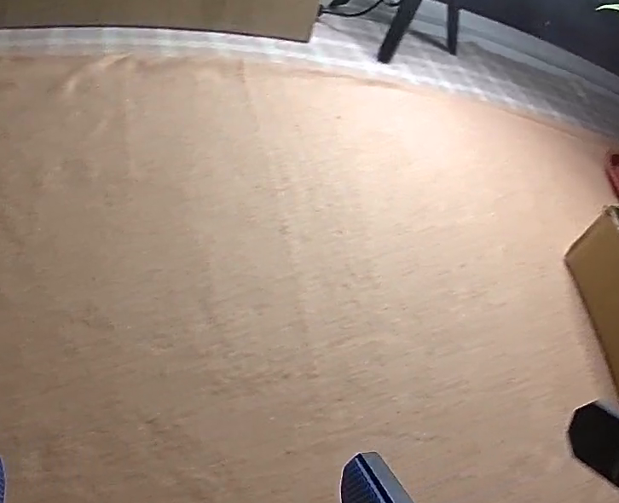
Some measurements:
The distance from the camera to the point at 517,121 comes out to 573 millimetres.
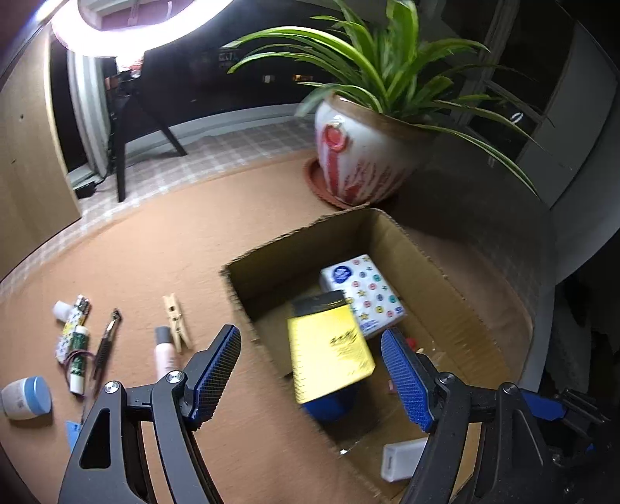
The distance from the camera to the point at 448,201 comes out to 420 millimetres.
